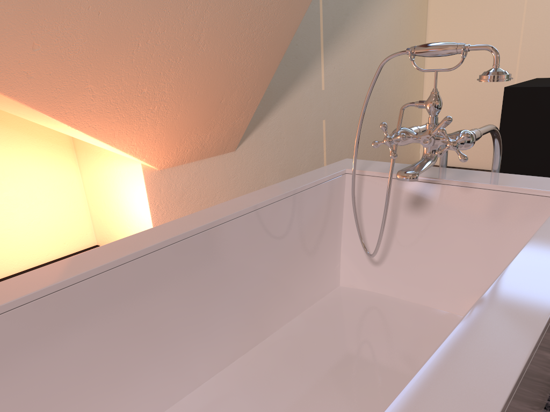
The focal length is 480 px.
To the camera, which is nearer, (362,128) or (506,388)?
(506,388)

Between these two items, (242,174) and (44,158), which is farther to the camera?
(242,174)

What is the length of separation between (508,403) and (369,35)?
3260 mm

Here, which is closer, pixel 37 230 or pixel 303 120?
pixel 37 230

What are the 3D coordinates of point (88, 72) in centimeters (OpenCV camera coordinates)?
(-57, -47, 146)

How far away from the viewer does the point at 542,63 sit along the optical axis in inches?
142

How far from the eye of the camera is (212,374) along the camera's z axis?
3.80 ft

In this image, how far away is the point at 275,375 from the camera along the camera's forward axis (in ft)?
3.77

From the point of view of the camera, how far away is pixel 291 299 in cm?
139

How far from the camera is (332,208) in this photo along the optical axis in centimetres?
151

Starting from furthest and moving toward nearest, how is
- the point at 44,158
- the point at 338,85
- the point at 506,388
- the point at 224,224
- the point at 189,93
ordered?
the point at 338,85, the point at 44,158, the point at 189,93, the point at 224,224, the point at 506,388

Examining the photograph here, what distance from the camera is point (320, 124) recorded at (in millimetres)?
3086

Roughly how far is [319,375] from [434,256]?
0.51m

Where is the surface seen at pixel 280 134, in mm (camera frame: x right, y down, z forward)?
(30, -531, 2788)

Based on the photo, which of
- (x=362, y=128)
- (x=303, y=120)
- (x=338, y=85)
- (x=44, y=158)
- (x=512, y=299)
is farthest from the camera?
(x=362, y=128)

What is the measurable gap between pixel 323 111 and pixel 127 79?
1718mm

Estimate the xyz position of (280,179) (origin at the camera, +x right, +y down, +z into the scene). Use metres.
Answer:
(0.03, -0.27, 2.87)

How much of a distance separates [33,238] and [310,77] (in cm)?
180

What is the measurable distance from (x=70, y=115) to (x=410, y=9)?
3.12m

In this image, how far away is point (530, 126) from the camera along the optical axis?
2.77m

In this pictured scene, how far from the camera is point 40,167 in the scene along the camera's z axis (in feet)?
7.51

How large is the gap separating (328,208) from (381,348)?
1.54 ft

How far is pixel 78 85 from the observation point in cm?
148
